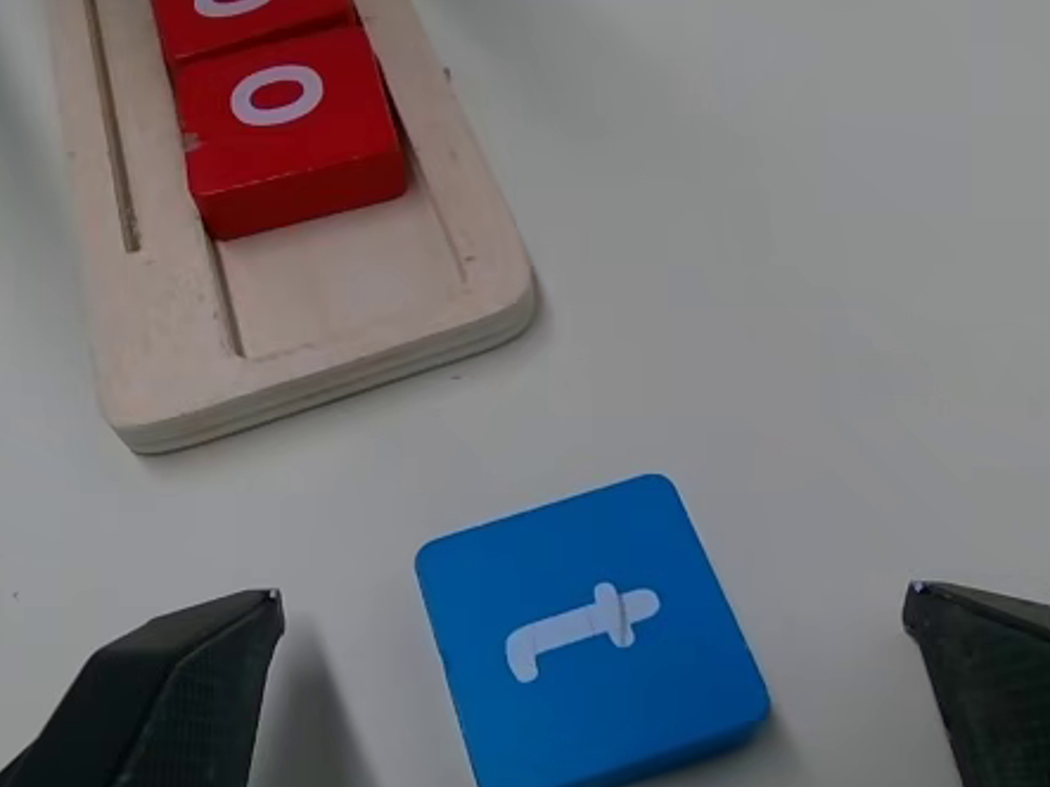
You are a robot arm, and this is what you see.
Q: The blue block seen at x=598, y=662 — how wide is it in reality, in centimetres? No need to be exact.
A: Roughly 3 centimetres
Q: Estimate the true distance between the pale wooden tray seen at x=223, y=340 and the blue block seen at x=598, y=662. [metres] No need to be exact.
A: Roughly 0.07 metres
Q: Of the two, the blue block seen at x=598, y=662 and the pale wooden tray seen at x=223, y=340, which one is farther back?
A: The pale wooden tray
